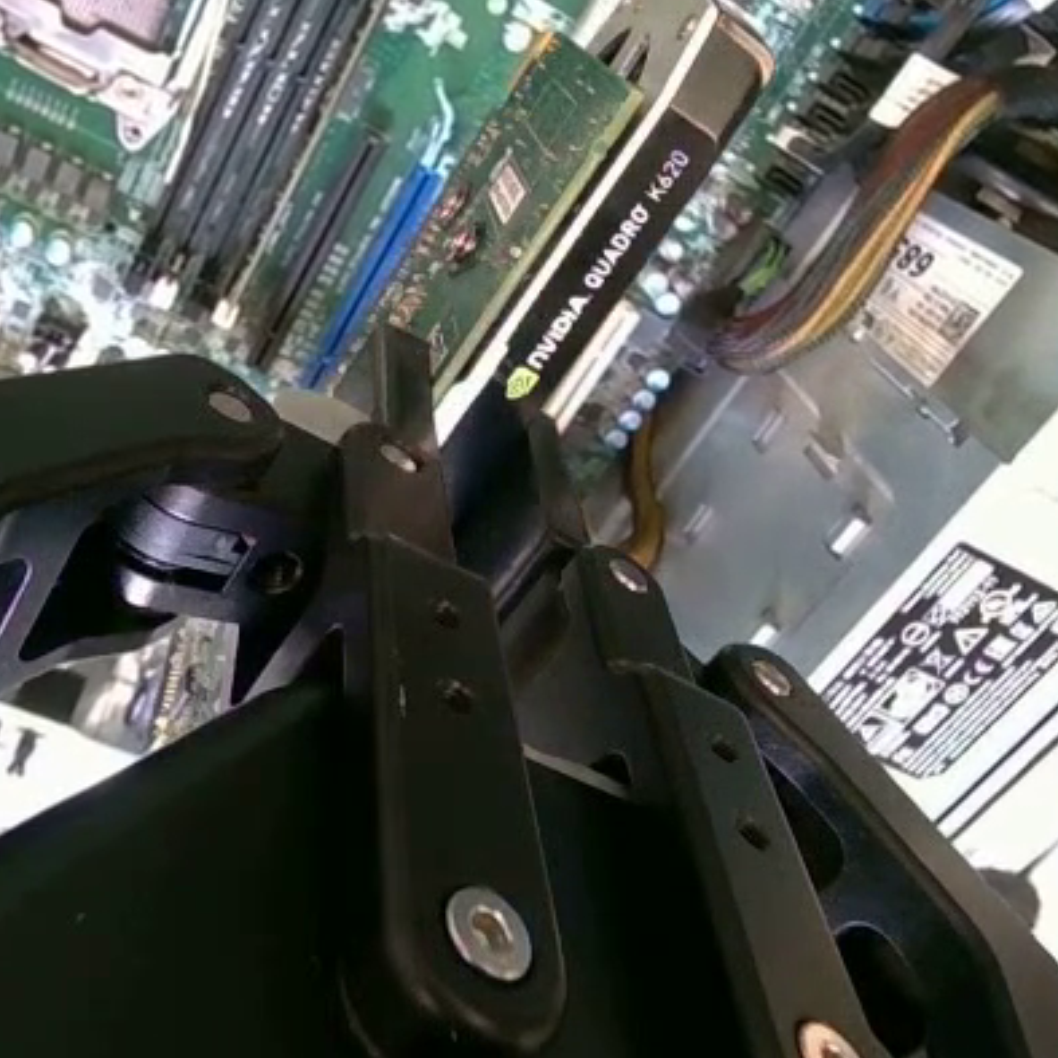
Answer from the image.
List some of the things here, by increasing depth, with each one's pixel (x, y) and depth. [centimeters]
blue expansion slot: [420, 191], 34.6 cm
black RAM slot: [337, 208], 34.7 cm

